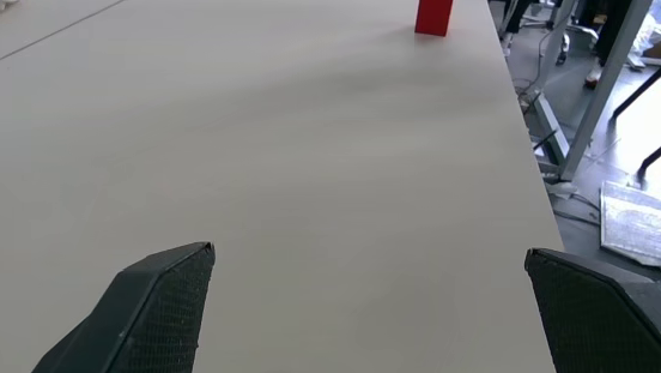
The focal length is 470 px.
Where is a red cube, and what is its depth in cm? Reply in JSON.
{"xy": [432, 10], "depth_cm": 48.3}
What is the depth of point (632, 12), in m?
1.128
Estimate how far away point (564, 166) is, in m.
1.437
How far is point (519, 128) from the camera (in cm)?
33.2
